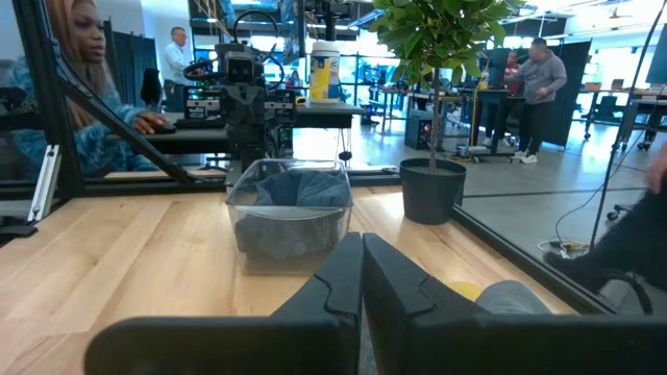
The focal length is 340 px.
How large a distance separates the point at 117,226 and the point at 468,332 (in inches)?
25.25

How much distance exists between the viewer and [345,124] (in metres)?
1.108

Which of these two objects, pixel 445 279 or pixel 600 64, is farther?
pixel 600 64

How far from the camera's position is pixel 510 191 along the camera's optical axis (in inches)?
130.24

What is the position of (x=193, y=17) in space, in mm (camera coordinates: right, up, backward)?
(-1542, 1895, -3696)

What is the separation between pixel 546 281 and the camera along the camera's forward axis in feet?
1.418

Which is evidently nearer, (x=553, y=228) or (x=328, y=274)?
(x=328, y=274)

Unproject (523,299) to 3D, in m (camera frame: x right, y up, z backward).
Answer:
(0.138, -0.080, -0.244)

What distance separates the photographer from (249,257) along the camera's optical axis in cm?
42.6

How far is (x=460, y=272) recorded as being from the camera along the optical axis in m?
0.465

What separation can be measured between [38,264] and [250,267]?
0.947 ft

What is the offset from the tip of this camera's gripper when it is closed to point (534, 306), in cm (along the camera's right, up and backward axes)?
(13.4, -6.6, -13.2)

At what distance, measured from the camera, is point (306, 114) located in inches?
42.06

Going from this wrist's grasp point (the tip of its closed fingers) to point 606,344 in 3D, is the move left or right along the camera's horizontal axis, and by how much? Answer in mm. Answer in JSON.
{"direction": "right", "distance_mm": 18}

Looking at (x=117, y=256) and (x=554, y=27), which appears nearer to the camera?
(x=117, y=256)

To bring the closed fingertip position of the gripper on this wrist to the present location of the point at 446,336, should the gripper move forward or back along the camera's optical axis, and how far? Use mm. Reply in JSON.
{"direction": "back", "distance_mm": 62}

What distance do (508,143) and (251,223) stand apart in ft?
15.223

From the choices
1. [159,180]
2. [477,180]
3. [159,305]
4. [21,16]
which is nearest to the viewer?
[159,305]

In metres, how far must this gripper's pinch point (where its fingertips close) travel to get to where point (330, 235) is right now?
0.306

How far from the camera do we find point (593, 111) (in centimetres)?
443.4

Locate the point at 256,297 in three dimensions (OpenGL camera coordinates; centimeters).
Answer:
(-9.1, -12.8, -40.0)

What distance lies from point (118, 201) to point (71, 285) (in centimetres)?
29.6

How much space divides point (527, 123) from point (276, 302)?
4405mm

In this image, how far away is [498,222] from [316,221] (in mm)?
2640

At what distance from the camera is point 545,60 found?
3693mm

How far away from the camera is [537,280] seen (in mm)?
445

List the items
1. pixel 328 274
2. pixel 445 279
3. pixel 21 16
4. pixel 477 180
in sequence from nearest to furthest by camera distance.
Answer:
pixel 328 274
pixel 445 279
pixel 21 16
pixel 477 180
